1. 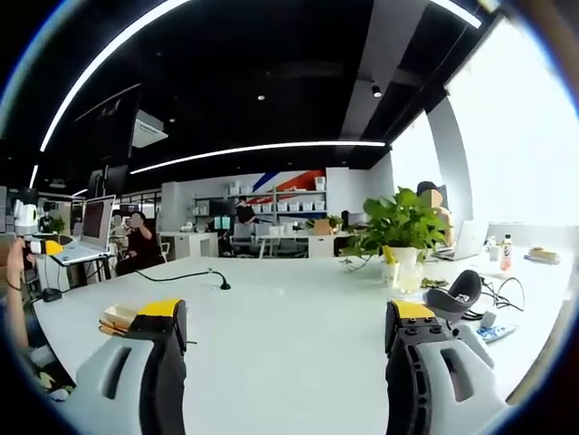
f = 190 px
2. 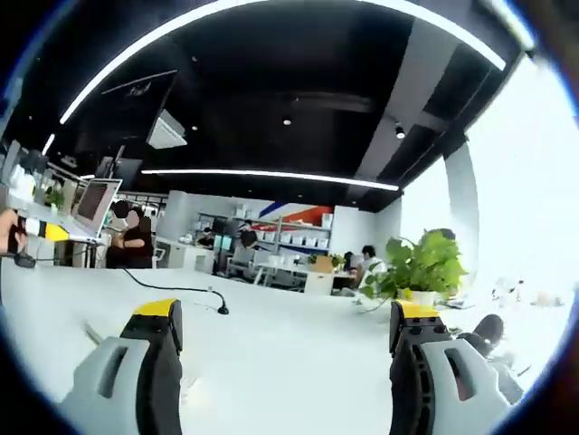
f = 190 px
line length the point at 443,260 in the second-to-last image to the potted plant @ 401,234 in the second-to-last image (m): 0.47
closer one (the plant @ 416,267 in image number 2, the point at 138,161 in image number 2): plant @ 416,267 in image number 2
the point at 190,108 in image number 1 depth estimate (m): 2.48
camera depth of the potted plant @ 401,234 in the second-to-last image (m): 0.60
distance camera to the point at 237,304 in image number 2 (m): 0.64
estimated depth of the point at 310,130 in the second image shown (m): 2.87
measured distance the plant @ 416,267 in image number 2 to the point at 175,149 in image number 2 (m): 4.45
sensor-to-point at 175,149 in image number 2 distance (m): 3.50
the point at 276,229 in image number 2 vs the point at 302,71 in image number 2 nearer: point at 302,71 in image number 2
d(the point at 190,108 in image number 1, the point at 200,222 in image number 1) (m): 3.24
